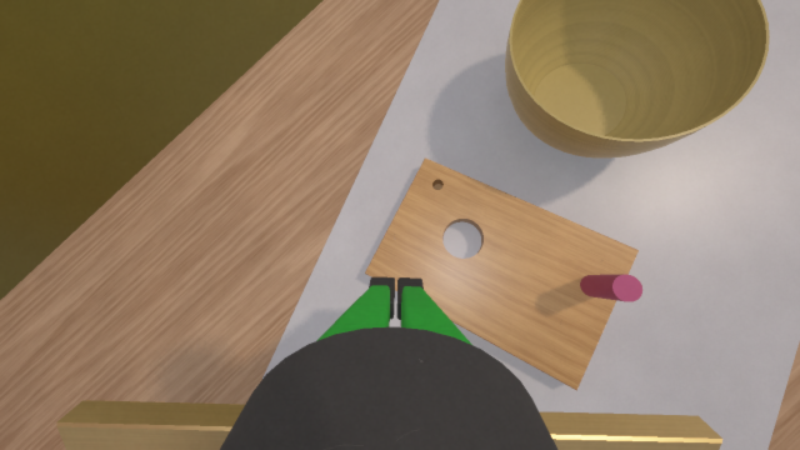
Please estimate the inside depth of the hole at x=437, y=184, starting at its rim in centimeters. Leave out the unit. 0.9
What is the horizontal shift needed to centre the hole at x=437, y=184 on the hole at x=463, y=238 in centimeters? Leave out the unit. 3.7
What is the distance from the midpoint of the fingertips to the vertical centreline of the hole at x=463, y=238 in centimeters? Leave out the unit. 4.1
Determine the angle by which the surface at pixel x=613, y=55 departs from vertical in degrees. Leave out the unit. 48
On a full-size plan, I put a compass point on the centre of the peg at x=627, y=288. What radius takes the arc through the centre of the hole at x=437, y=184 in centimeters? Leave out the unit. 10.4
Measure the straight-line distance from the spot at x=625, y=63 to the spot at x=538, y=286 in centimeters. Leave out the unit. 15.2
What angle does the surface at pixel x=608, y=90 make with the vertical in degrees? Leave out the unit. 90
